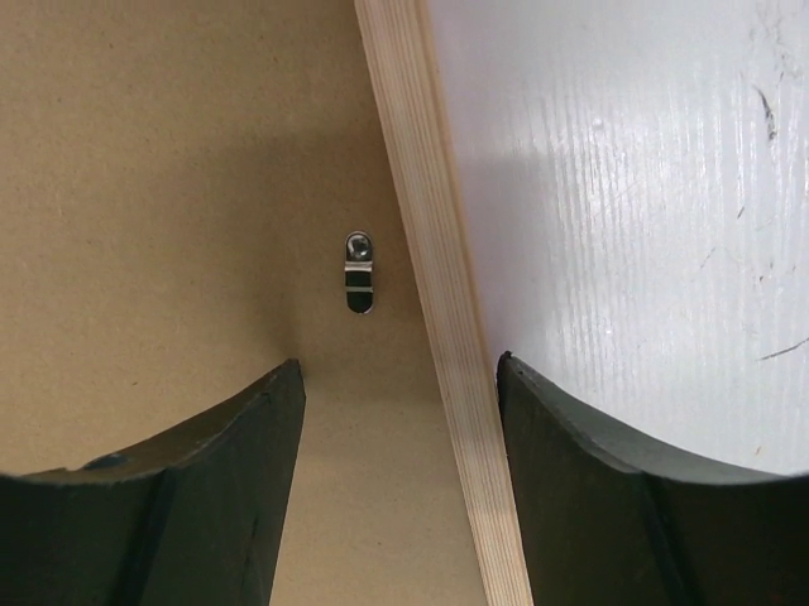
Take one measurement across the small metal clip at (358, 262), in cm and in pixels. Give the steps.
True span ≈ 2.5 cm
Endpoints: (358, 231), (358, 313)
Span in the image = 313 - 231 = 82 px
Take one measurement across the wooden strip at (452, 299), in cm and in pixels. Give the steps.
True span ≈ 1.6 cm
Endpoints: (423, 306), (476, 295)
Span in the image = √((476 - 423)² + (306 - 295)²) = 54 px
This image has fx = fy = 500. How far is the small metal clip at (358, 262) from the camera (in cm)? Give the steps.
Distance from the camera = focal length · true span / span in the image = 500 · 2.5 / 82 = 15.2 cm
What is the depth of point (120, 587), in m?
0.061
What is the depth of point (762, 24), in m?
0.119
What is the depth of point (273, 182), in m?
0.140
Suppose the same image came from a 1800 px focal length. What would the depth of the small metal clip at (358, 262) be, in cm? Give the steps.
Distance from the camera = focal length · true span / span in the image = 1800 · 2.5 / 82 = 54.9 cm
